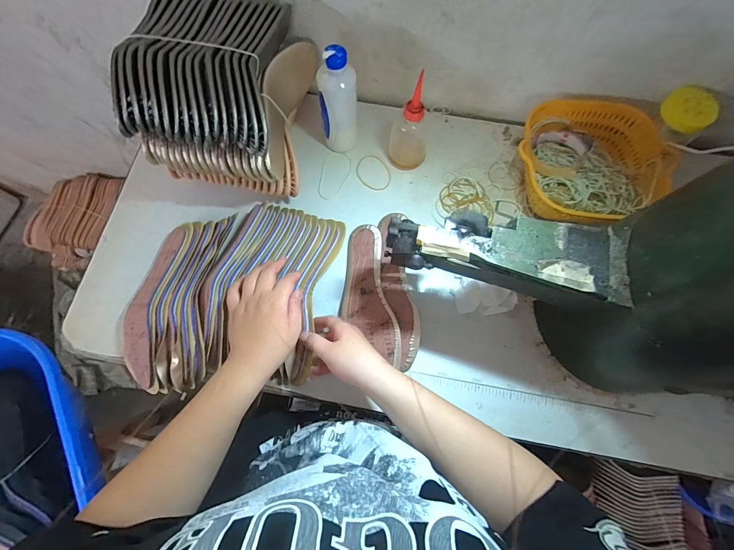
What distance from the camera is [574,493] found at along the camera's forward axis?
1.024 feet

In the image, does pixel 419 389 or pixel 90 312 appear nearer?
pixel 419 389

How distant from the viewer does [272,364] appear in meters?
0.421

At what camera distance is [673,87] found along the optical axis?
20.28 inches

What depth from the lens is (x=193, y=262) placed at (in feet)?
1.683

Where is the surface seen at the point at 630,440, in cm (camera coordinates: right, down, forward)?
(35.6, 22.4, 47.9)

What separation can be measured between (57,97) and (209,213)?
0.562 metres

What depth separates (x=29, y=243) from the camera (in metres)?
1.179

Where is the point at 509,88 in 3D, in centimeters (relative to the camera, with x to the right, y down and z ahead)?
(23.2, -30.4, 57.8)

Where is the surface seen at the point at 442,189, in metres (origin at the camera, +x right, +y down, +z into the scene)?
(0.127, -0.143, 0.595)

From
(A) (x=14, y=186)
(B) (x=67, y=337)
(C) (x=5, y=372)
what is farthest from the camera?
(A) (x=14, y=186)

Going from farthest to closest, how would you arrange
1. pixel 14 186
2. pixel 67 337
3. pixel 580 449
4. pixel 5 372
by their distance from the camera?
pixel 14 186 → pixel 5 372 → pixel 67 337 → pixel 580 449

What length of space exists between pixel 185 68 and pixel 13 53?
580 mm

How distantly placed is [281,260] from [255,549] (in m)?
0.335

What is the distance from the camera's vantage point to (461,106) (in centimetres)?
62.6

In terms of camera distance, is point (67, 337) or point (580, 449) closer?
point (580, 449)

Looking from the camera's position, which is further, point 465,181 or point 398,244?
point 465,181

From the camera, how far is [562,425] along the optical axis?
490 millimetres

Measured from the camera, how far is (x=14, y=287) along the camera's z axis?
1368mm

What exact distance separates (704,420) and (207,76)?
811mm

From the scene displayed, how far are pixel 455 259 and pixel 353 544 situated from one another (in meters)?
0.268

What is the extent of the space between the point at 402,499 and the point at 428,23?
0.574 m

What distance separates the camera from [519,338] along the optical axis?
52.6cm
